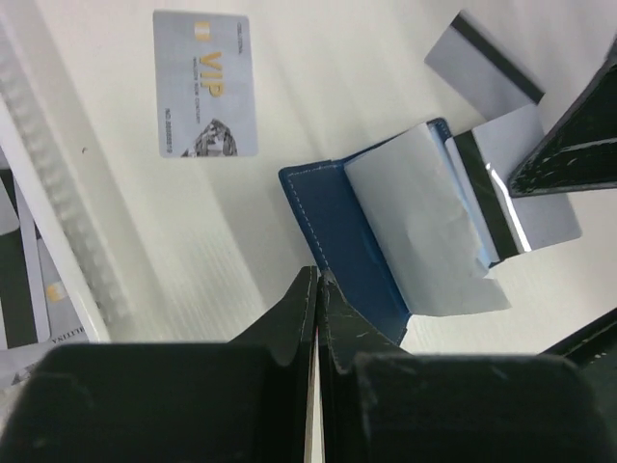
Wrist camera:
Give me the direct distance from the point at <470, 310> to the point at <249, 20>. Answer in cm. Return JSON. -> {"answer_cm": 20.9}
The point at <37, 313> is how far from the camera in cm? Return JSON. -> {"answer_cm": 17.8}
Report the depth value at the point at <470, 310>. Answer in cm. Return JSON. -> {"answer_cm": 20.0}
